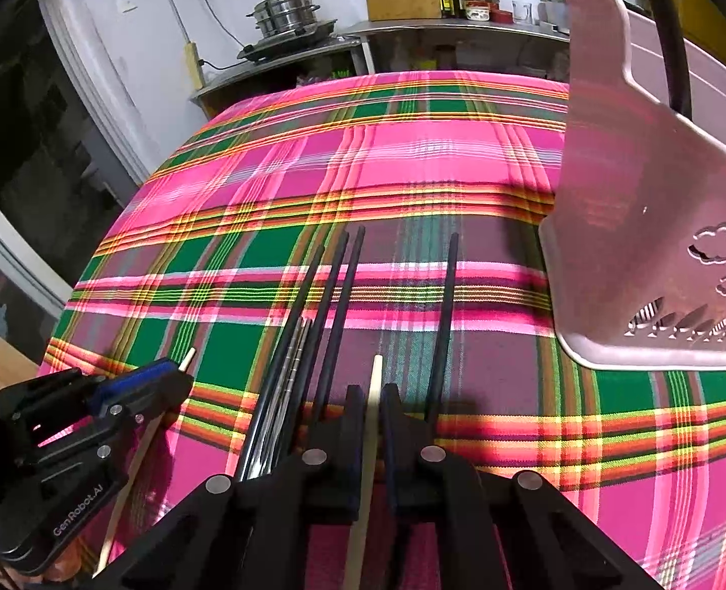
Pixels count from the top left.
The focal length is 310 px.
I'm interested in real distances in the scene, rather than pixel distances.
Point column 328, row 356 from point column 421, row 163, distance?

15.6 centimetres

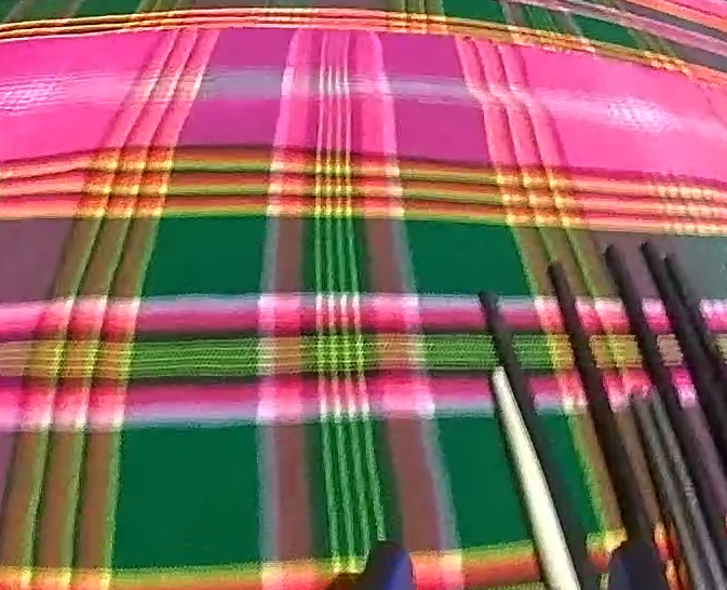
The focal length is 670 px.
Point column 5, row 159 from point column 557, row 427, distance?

21.3 centimetres

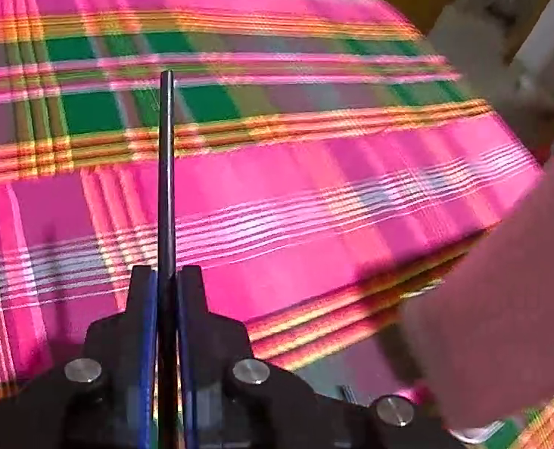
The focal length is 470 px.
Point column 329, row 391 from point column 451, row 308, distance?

7.8 centimetres

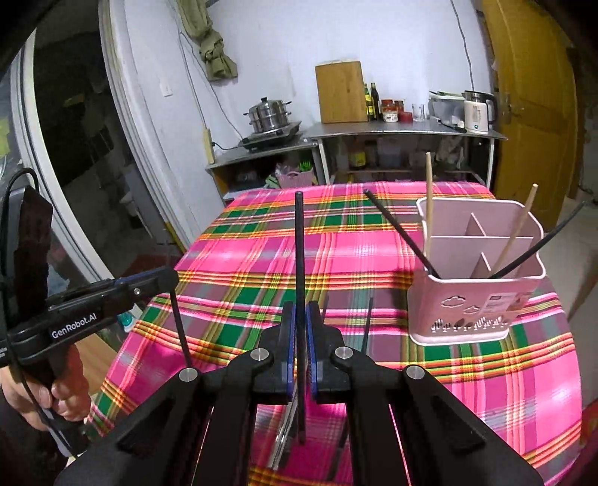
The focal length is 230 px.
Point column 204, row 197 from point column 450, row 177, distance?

159.5 centimetres

